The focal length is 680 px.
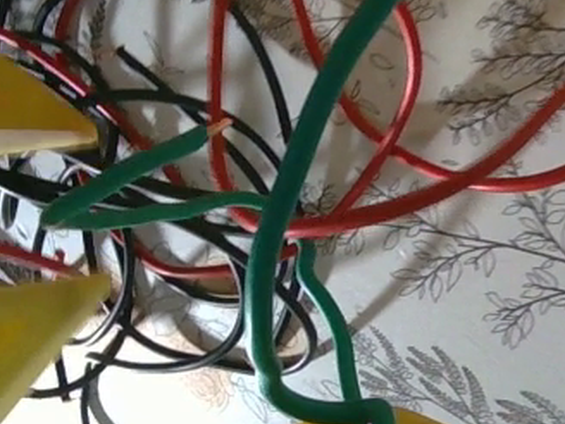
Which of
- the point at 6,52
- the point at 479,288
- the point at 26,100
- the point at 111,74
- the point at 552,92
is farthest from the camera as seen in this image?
the point at 6,52

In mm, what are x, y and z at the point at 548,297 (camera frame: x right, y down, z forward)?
(65, 21, 159)

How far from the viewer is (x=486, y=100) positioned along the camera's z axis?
0.507 feet

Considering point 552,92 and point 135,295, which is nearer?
point 552,92

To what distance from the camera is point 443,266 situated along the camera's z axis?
0.564 ft

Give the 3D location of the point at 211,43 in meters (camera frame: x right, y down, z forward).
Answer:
(-0.020, -0.047, 0.189)

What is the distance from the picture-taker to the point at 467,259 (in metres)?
0.168

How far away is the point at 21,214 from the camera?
257mm

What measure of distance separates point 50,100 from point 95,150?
0.123 m

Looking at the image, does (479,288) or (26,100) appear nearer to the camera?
(26,100)

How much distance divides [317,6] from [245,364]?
0.369 ft

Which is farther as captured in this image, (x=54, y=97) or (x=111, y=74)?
(x=111, y=74)

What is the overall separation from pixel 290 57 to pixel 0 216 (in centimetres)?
14.2

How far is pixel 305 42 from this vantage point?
0.573 ft

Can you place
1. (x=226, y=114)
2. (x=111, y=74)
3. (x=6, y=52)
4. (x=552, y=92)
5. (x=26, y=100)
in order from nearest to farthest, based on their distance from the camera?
(x=26, y=100), (x=552, y=92), (x=226, y=114), (x=111, y=74), (x=6, y=52)

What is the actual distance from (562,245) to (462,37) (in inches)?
2.15

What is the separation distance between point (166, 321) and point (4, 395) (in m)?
0.140

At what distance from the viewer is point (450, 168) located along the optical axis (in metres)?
0.164

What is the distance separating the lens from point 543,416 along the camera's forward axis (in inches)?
6.60

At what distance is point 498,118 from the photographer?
15.4cm

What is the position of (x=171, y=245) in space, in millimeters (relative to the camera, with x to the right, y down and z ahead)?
(-35, 11, 219)

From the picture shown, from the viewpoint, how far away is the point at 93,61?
0.218m

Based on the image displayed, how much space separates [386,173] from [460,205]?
2.1 cm
